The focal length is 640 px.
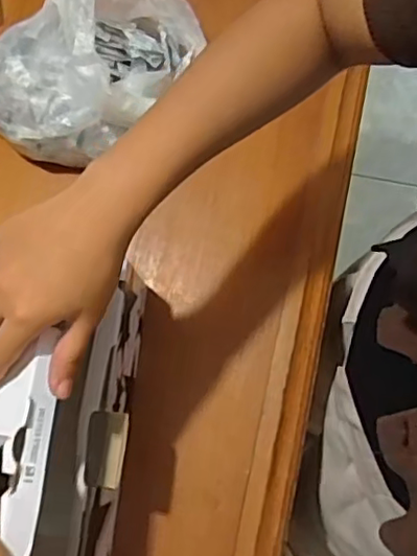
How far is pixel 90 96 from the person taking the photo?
557 millimetres

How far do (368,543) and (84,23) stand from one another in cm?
53.0

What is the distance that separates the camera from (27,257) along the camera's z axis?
1.243ft

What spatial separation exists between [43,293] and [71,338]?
0.138 ft

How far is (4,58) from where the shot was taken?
0.58 meters

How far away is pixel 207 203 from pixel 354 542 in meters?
0.34

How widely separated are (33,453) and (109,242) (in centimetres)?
13.4

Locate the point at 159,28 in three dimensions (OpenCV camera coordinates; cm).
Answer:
(-4.9, -25.0, 62.3)

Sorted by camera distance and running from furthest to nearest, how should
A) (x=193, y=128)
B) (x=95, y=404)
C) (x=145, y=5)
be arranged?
(x=145, y=5)
(x=95, y=404)
(x=193, y=128)

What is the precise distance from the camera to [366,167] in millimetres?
1376

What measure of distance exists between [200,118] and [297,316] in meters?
0.26

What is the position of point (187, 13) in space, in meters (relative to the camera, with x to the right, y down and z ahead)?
(-0.021, -0.257, 0.602)

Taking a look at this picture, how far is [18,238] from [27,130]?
9.15 inches

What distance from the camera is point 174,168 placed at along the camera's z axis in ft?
1.24

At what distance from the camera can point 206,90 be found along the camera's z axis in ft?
1.22

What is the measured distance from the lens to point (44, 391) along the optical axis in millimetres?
406

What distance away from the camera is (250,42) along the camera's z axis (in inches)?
14.73

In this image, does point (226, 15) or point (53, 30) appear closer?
point (53, 30)

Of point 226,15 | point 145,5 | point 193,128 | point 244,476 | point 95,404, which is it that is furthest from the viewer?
point 226,15

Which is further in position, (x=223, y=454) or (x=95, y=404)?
(x=223, y=454)

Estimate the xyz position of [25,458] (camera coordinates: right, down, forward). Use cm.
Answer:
(-10.7, 10.5, 39.6)

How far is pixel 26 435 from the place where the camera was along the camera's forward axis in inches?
15.66
